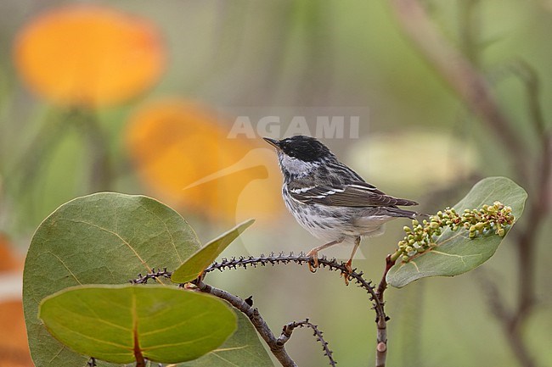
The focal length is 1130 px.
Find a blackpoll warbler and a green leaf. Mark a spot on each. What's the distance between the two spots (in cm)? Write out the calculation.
Blackpoll warbler: pixel (332, 196), depth ~ 83.9 cm
Green leaf: pixel (138, 322), depth ~ 62.9 cm
Gap across the image ~ 13.7 cm
Depth gap = 83.9 - 62.9 = 21.0 cm
Straight-line distance = sqrt(gap across the image**2 + depth gap**2) = sqrt(13.7**2 + 21.0**2) = 25.1 cm
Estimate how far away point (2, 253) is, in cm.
112.7
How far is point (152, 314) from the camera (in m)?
0.624
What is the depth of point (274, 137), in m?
0.828
